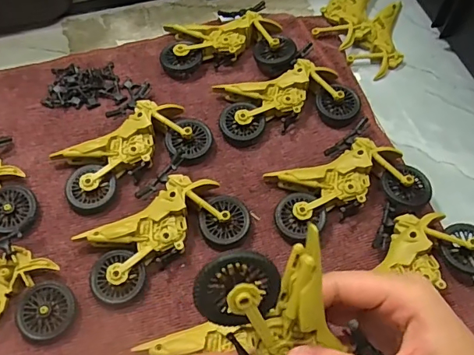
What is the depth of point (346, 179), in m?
0.34
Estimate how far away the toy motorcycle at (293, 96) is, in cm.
38.6
